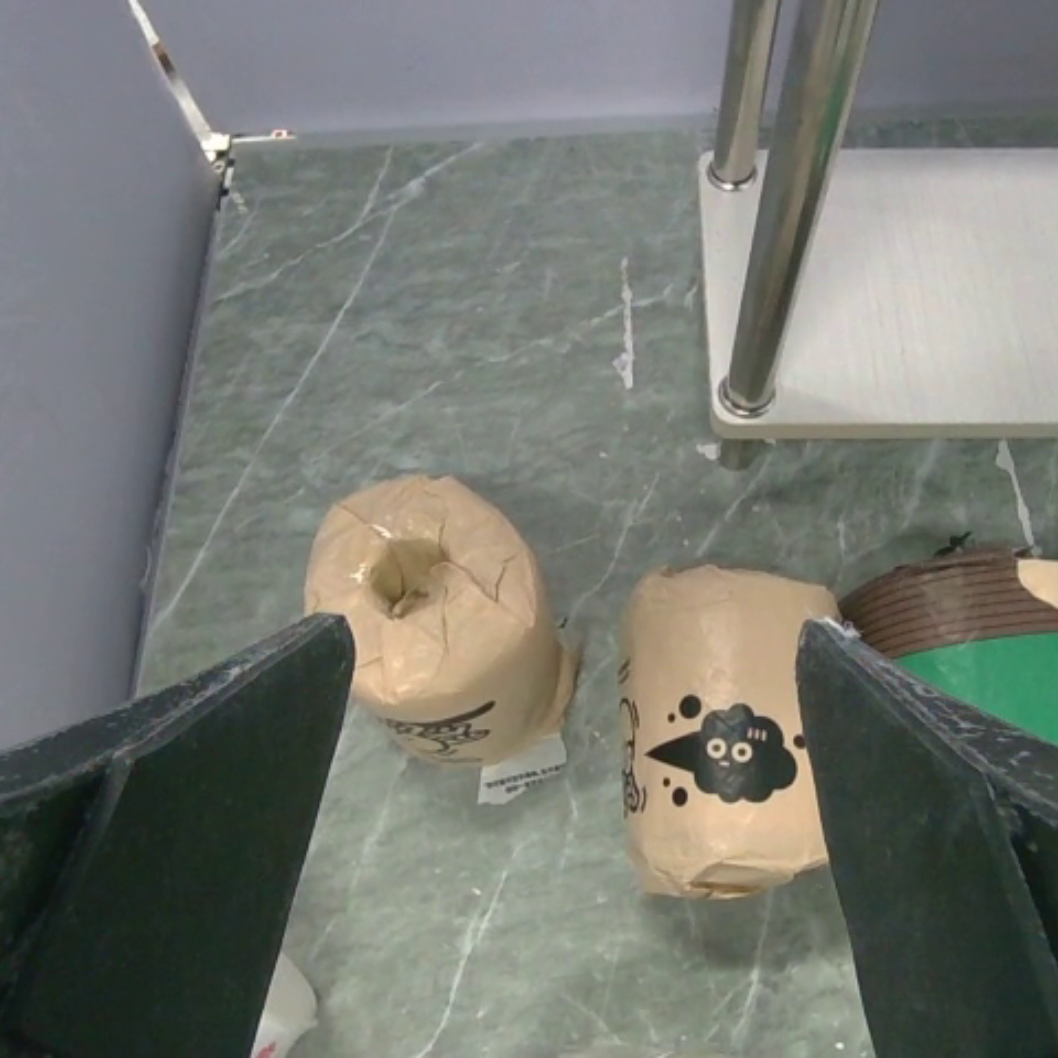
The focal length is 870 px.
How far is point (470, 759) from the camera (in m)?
0.423
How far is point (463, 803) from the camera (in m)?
0.440
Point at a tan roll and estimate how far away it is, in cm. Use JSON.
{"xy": [463, 671], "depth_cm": 35.2}
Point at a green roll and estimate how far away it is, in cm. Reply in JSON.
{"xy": [992, 627], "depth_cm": 36.6}
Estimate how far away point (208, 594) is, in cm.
48.8
